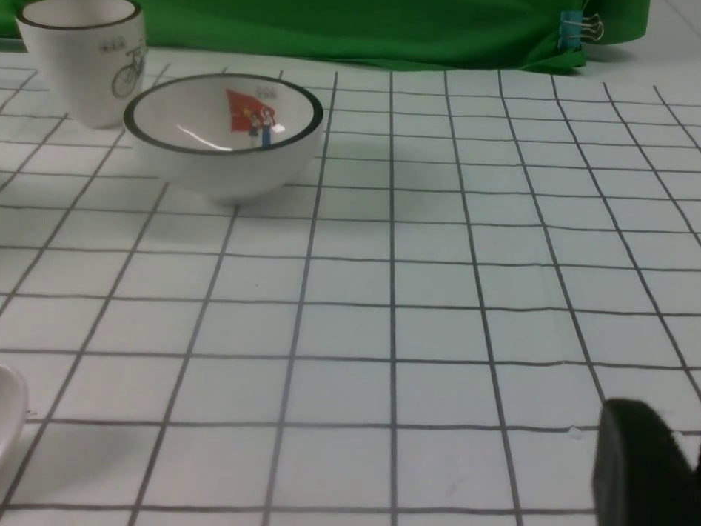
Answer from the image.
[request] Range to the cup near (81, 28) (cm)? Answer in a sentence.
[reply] From the viewpoint of this photo, the cup near (81, 28) is 42.9 centimeters away.
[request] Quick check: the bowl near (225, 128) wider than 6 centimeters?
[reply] Yes
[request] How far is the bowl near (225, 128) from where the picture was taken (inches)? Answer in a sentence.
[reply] The camera sees the bowl near (225, 128) at a depth of 17.6 inches.
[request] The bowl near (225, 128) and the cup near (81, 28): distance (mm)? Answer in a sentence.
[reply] The vector from the bowl near (225, 128) to the cup near (81, 28) has a length of 106 millimeters.
